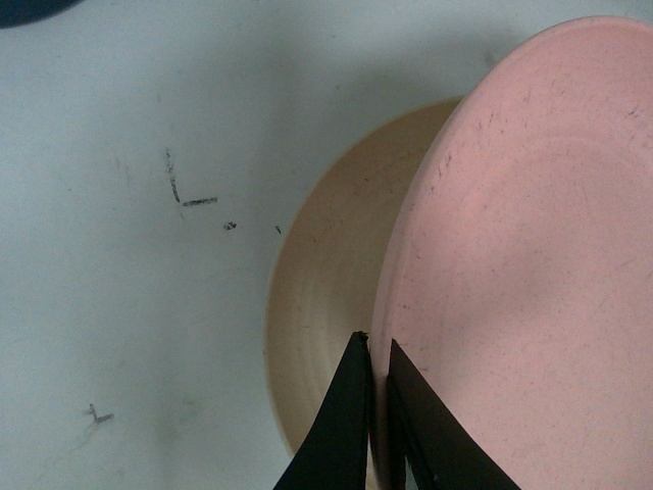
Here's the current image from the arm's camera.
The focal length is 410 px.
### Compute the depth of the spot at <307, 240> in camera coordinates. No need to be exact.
0.18m

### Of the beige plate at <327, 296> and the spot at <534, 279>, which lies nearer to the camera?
The spot at <534, 279>

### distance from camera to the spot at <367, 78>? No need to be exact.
0.22m

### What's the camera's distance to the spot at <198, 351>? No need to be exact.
0.19m

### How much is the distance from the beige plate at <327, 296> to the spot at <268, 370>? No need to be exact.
0.04m

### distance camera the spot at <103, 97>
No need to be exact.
0.20m

